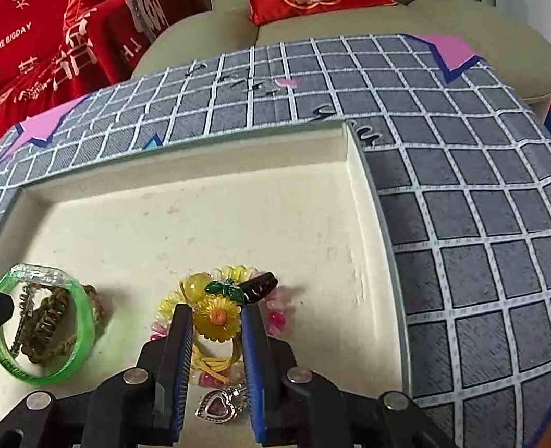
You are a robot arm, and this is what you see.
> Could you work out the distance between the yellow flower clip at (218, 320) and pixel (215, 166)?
Approx. 0.132 metres
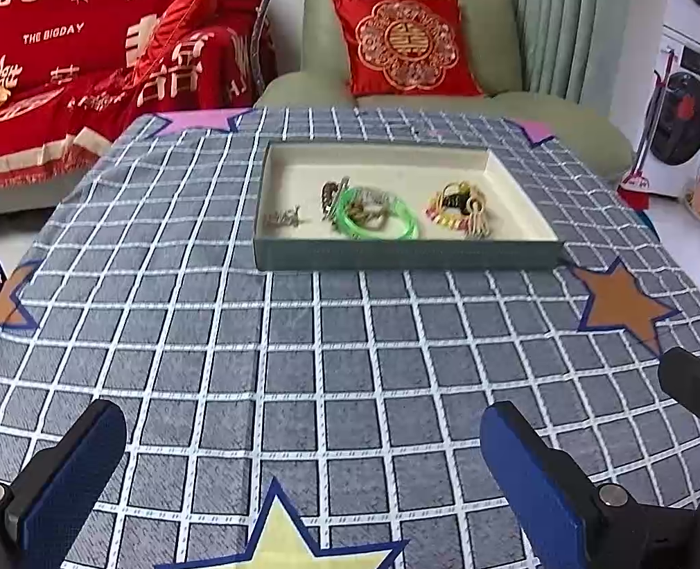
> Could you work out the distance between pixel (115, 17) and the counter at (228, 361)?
Approx. 1.675 metres
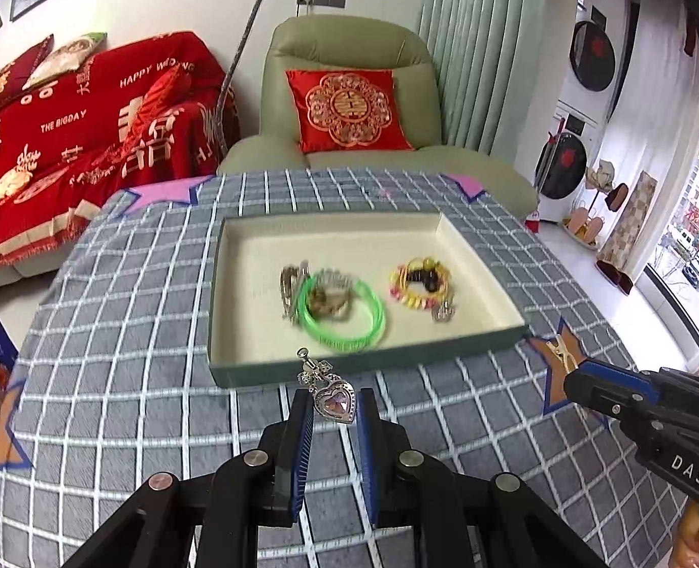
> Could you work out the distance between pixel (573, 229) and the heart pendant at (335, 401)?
Approx. 2.514 metres
